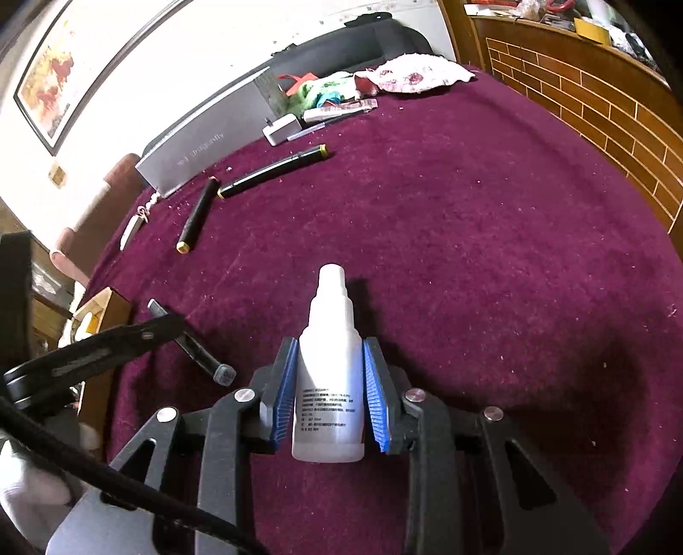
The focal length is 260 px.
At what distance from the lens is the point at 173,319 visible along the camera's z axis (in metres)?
0.16

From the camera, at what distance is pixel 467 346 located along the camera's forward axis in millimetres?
107

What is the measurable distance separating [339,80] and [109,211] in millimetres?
1535

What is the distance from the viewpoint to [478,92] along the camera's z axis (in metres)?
0.22

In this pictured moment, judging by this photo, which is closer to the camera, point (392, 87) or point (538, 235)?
point (538, 235)

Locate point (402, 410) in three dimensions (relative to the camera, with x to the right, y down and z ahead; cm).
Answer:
(2.3, 4.1, 7.3)

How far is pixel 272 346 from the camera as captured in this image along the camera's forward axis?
0.498 feet

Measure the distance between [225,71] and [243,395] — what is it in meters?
1.72

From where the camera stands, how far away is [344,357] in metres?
0.10

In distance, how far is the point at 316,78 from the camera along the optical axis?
890 mm

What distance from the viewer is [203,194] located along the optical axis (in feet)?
1.02

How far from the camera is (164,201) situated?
42.6 cm

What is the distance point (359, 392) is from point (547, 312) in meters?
0.10

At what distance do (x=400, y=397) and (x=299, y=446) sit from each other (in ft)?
0.14

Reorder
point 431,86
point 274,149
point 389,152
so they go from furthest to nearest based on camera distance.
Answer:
point 274,149
point 431,86
point 389,152

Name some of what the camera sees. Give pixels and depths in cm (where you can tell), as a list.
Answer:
- white spray bottle (329,384): 9.5 cm
- brick wall (598,115)

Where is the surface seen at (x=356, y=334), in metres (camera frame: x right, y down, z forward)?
(0.012, 0.023, 0.115)

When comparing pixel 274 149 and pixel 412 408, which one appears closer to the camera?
pixel 412 408
